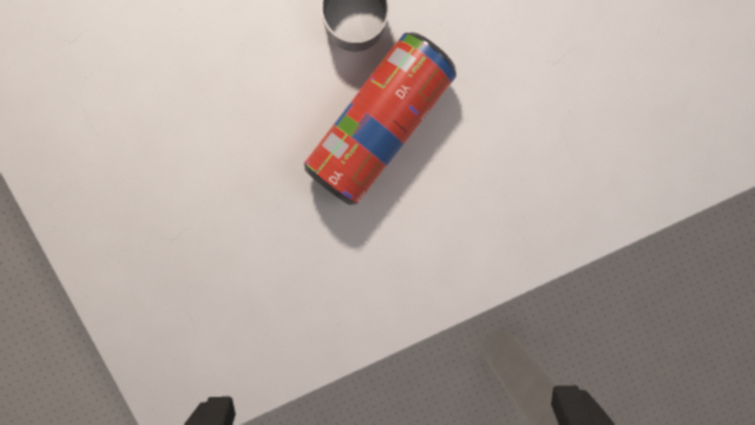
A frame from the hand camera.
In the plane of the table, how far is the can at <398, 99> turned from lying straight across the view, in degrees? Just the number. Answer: 52
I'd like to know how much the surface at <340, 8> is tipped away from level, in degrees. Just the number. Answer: 0
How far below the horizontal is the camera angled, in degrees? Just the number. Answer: 83
